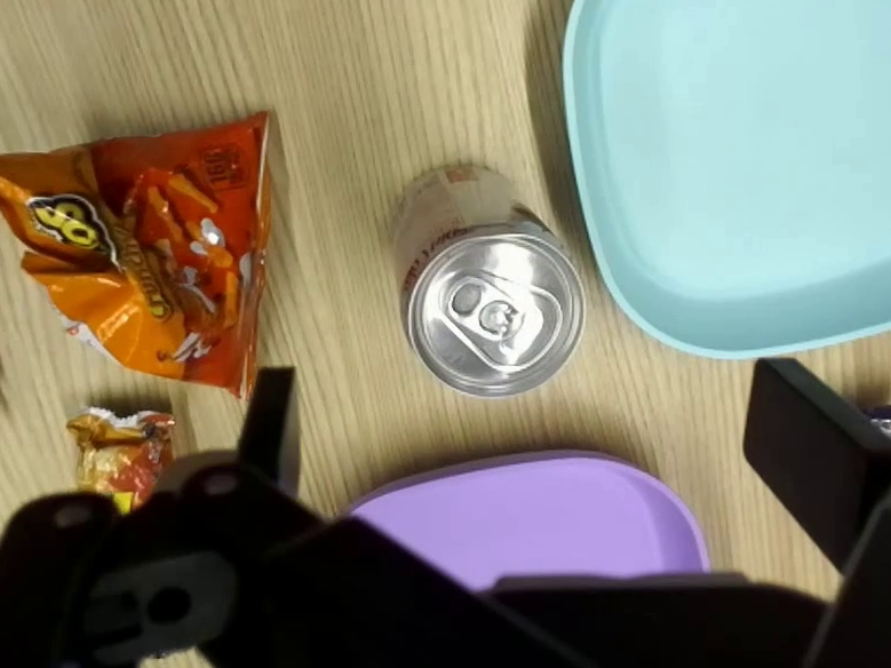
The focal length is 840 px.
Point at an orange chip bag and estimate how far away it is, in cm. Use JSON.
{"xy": [133, 212], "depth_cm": 30.1}
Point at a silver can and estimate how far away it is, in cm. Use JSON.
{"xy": [483, 267], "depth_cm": 24.4}
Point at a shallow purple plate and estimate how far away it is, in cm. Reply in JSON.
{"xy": [555, 513], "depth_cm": 39.2}
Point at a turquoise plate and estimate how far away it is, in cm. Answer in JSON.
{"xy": [824, 52], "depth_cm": 32.9}
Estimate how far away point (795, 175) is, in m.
0.34
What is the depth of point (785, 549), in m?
0.41
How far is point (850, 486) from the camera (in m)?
0.13
